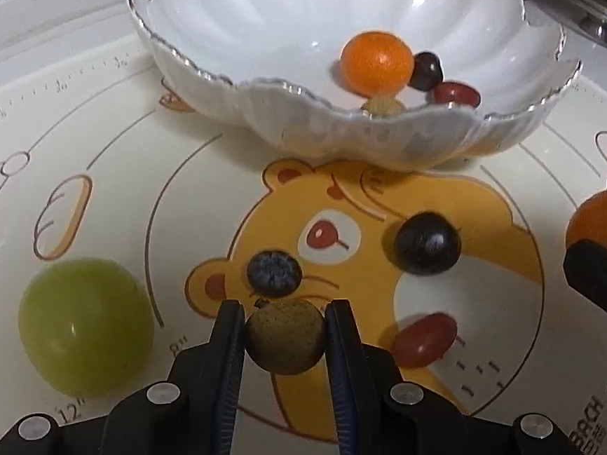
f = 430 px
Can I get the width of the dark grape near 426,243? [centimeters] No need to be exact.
3 cm
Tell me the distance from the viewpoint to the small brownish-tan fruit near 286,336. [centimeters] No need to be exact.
11 cm
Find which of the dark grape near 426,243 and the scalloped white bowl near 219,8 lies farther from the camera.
the scalloped white bowl
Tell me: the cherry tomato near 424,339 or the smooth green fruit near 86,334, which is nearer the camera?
the smooth green fruit
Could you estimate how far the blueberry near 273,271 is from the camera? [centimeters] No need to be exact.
17 cm
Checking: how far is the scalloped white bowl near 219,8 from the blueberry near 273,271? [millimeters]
226 mm
